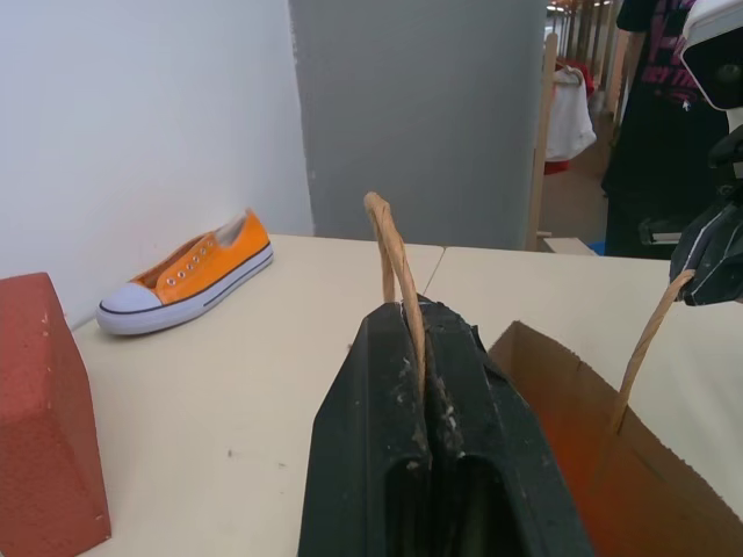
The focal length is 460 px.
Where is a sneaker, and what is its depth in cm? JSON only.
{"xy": [192, 286], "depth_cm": 52.7}
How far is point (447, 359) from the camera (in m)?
0.068
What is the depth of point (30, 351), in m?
0.277
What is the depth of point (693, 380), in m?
0.376
